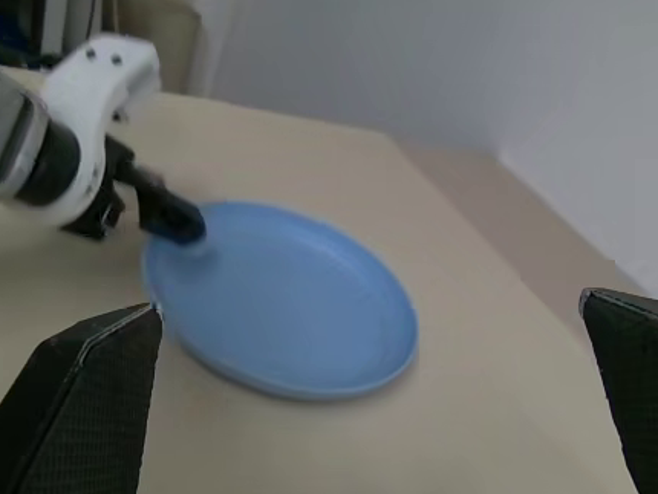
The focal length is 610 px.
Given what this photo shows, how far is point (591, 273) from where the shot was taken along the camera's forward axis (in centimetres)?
67.8

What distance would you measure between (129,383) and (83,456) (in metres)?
0.017

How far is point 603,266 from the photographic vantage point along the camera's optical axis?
70.0cm

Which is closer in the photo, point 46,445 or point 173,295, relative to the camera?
point 46,445

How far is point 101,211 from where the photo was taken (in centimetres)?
35.0

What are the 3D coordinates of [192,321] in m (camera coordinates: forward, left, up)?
(0.368, 0.085, -0.046)

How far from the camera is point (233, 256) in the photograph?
448 millimetres

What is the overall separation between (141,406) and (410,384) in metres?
0.338

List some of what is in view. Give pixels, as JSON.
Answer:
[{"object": "blue plate", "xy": [282, 294]}]

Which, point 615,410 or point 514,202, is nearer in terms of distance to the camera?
point 615,410

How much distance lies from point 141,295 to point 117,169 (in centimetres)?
7.9

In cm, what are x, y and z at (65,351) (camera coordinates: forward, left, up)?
(7.2, 3.2, -1.3)

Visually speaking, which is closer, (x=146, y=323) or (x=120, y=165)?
(x=146, y=323)

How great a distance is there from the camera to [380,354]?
0.409 meters

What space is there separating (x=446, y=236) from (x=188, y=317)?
0.332m

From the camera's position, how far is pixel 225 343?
366 mm

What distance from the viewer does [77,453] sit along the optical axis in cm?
6.6

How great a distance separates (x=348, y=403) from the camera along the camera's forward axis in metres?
0.370
